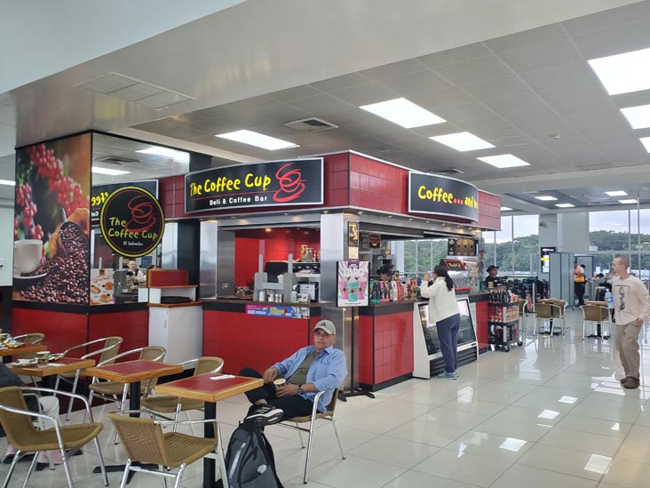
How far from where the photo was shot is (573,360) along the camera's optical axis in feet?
27.0

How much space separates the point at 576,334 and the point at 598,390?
5238 millimetres

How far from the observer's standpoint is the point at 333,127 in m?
7.79

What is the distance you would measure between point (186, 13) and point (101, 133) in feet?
12.2

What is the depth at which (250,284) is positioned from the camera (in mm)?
10508

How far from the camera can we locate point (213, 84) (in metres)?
4.68

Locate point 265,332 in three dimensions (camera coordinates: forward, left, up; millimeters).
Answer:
(6594, 749, -1114)

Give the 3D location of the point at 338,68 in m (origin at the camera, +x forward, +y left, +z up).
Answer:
(4.30, -0.11, 1.45)

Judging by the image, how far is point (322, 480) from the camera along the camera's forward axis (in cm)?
368

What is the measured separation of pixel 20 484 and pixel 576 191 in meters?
14.4

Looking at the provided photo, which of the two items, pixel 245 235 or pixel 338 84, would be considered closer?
pixel 338 84

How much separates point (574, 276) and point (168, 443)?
16849mm

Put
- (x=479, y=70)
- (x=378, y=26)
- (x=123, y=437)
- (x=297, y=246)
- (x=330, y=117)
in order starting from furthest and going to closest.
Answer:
(x=297, y=246), (x=330, y=117), (x=479, y=70), (x=378, y=26), (x=123, y=437)

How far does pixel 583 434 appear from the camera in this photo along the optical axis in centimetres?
466

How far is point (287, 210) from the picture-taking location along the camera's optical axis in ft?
21.1

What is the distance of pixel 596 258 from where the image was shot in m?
19.1

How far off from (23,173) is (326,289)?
4600 millimetres

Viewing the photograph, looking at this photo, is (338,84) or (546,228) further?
(546,228)

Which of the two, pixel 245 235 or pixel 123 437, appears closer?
pixel 123 437

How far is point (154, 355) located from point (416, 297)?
3854mm

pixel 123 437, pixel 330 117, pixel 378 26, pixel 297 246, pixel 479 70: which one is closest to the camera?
pixel 123 437

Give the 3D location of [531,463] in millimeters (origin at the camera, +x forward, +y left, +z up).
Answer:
(3967, -1574, -1673)

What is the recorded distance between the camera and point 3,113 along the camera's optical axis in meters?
5.62
